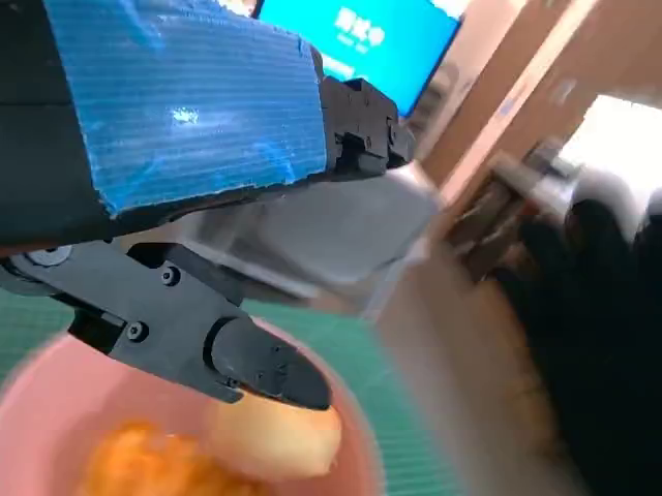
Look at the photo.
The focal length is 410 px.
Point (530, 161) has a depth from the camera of 2.812 meters.
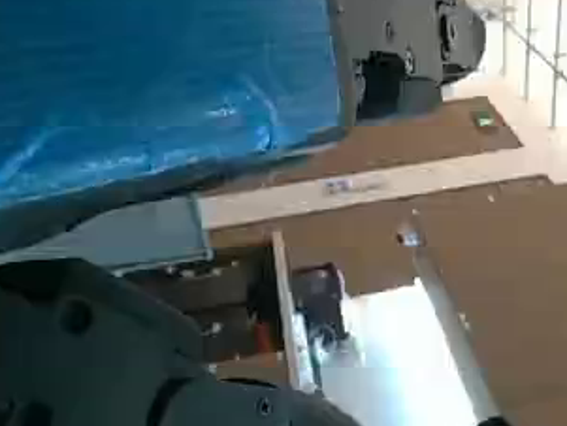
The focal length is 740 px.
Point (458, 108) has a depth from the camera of 4.542 meters.
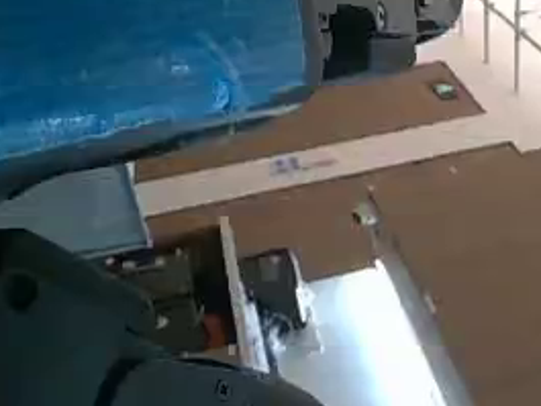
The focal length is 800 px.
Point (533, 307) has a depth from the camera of 2.751 meters.
